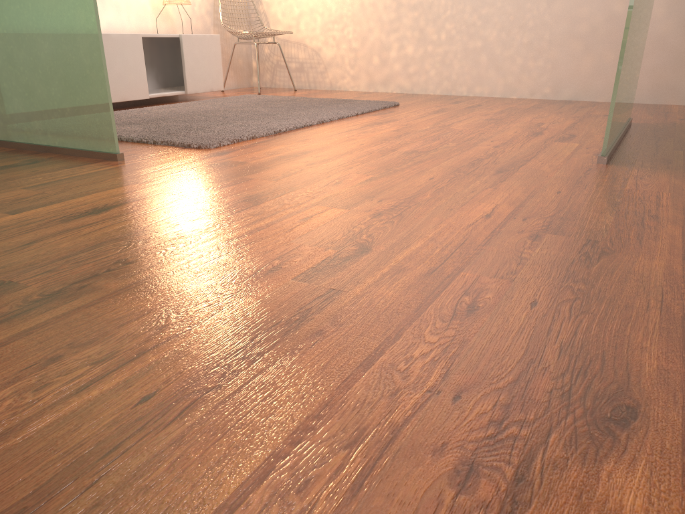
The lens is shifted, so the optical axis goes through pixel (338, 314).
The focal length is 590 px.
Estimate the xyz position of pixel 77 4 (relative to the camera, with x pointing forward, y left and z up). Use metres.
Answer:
(2.02, 0.89, 1.06)

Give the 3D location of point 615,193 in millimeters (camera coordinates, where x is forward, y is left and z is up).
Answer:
(1753, -823, 360)

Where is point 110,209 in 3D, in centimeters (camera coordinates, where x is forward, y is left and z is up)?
(158, 61, 28)

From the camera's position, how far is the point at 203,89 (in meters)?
4.38

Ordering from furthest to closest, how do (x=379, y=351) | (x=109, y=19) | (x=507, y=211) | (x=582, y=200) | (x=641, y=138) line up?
1. (x=109, y=19)
2. (x=641, y=138)
3. (x=582, y=200)
4. (x=507, y=211)
5. (x=379, y=351)

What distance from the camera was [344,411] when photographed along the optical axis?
0.72m

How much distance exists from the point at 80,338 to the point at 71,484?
0.34m

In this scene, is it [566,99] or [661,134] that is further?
[566,99]

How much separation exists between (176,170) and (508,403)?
1.64 m

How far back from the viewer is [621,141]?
2.64 m

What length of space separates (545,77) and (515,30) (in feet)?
1.35

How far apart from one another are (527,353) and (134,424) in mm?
546

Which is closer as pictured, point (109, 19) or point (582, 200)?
point (582, 200)

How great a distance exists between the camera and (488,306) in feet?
3.31

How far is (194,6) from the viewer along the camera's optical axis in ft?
15.6

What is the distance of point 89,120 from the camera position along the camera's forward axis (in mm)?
2193

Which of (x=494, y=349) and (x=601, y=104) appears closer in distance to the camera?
(x=494, y=349)

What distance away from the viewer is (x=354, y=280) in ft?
3.67

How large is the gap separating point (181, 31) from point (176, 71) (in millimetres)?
348

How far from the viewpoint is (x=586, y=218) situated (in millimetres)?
1505

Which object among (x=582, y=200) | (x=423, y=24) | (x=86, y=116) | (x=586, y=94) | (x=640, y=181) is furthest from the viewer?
(x=423, y=24)

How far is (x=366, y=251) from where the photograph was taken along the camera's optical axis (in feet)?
4.15

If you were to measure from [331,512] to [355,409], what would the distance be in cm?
18
